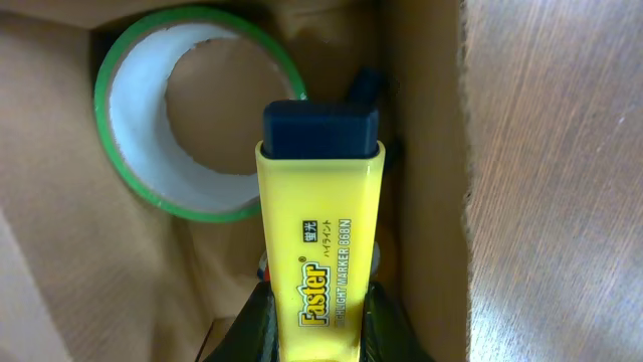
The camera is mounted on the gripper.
Q1. How far away does the spot at (x=391, y=285) sit from the point where this was shot? [centimeters] A rough figure will do. Return JSON.
A1. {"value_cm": 21}

Q2. So how far away from us is the spot at (x=498, y=323) in this picture? [centimeters] A rough figure will do. Return JSON.
A2. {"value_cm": 23}

Q3. Seen from the camera, which is farther off, the spot at (x=274, y=196) or the spot at (x=87, y=141)? Return JSON.
A3. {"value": "spot at (x=87, y=141)"}

Q4. Of the spot at (x=615, y=291) and the spot at (x=398, y=326), which is a longer way from the camera? Return JSON.
A4. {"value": "spot at (x=615, y=291)"}

